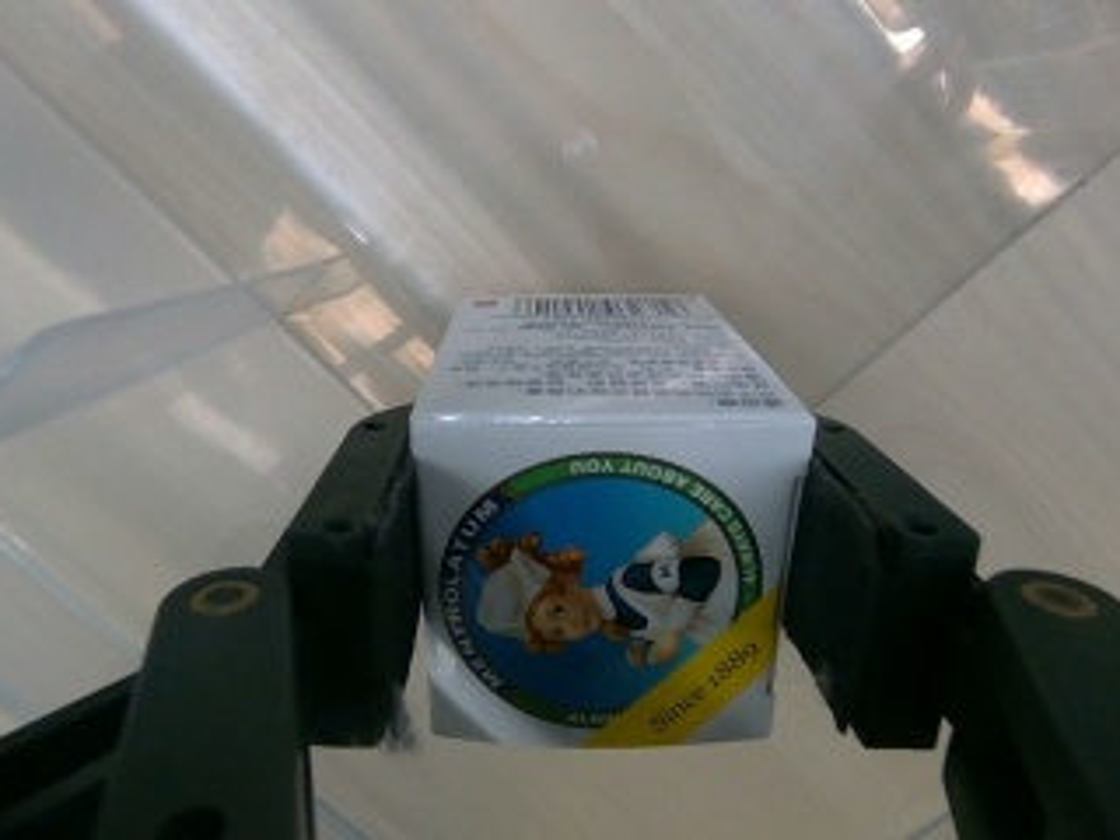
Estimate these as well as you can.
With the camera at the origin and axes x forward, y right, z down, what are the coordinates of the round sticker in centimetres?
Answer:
(7.9, 0.7, 1.6)
